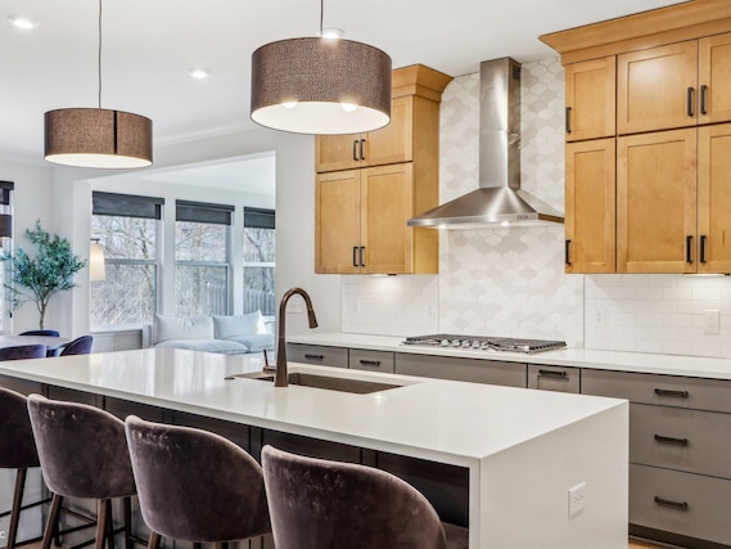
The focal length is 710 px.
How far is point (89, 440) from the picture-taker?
7.74 feet

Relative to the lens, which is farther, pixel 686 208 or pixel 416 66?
pixel 416 66

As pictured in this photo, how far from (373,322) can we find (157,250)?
15.3ft

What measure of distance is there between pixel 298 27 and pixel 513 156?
1552mm

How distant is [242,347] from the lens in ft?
29.3

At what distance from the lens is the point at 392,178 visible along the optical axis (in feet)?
15.7

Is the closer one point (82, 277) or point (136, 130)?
point (136, 130)

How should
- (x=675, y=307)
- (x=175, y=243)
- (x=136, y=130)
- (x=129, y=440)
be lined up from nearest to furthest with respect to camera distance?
(x=129, y=440)
(x=136, y=130)
(x=675, y=307)
(x=175, y=243)

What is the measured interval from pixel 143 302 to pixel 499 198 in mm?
5987

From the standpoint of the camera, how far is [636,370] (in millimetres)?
3453

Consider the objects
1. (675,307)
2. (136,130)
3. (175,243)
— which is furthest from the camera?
(175,243)

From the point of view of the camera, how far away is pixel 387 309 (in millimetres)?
5284

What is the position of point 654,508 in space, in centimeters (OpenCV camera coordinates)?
(140, 114, 345)

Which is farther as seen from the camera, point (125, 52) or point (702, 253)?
point (125, 52)

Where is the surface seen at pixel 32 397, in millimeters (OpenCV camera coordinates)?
(-1181, 438, 2498)

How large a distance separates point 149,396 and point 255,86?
1093 mm

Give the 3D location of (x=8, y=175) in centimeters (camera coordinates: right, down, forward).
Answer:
(-403, -111, 793)

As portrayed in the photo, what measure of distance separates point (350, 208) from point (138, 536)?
2678 millimetres

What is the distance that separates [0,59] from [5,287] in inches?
160

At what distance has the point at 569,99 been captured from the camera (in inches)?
159

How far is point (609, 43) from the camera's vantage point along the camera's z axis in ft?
12.6

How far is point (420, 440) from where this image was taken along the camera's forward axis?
68.2 inches

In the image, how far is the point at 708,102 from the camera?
355cm
